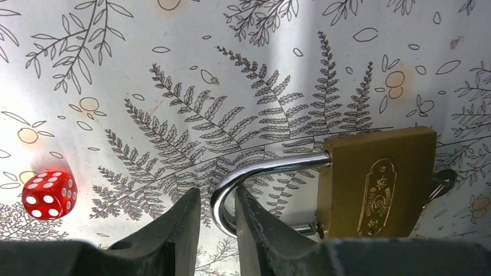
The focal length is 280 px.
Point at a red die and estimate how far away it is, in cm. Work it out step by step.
Location: (48, 194)
Endpoints: (49, 172), (49, 219)
Size in the image = 219 - 172 = 47 px
True size ~ 2.2 cm
Distance = focal length * true size / size in the image = 280 * 2.2 / 47 = 13.1 cm
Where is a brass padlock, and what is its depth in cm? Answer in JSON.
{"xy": [375, 164], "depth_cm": 13.2}
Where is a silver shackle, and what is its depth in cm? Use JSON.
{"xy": [293, 163], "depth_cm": 13.7}
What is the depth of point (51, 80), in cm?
11.8
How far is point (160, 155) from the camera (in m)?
0.138
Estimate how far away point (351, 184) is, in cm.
13.6
